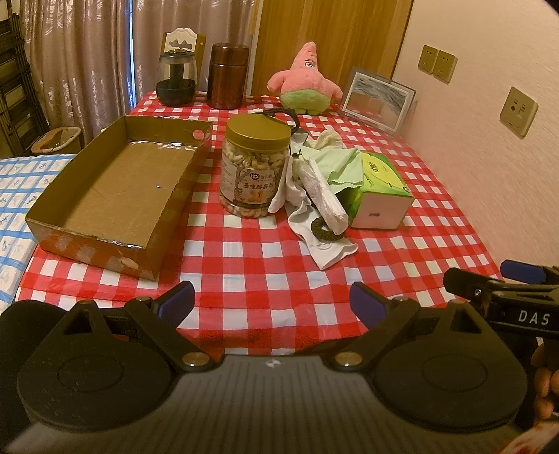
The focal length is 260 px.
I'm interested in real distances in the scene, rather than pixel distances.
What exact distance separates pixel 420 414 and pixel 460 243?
52.8cm

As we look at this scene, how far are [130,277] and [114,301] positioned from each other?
0.040m

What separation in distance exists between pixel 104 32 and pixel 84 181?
5.122ft

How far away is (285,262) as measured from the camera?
0.351m

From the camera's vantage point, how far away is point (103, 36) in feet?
3.635

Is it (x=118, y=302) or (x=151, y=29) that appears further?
(x=151, y=29)

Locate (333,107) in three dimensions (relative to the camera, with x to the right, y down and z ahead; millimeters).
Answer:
(211, -397, 834)

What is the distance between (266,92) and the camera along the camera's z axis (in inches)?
32.35

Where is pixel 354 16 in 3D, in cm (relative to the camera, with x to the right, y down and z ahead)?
(27.0, -67.5, 63.1)

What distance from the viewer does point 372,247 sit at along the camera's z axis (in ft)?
1.283

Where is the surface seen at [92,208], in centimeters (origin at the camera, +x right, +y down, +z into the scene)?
(-29.7, -2.0, 35.5)

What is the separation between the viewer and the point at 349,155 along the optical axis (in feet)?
1.313

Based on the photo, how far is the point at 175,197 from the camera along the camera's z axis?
337mm

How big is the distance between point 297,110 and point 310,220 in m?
0.458

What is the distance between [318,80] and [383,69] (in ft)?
1.048

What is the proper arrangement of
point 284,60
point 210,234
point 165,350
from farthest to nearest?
point 284,60 > point 210,234 > point 165,350

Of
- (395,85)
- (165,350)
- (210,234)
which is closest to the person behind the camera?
(165,350)

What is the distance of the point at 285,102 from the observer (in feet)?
2.370

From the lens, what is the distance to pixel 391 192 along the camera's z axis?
0.364 metres

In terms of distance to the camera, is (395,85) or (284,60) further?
(284,60)

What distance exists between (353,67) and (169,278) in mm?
794

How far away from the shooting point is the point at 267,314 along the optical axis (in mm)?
289

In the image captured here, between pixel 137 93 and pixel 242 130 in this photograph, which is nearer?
pixel 242 130
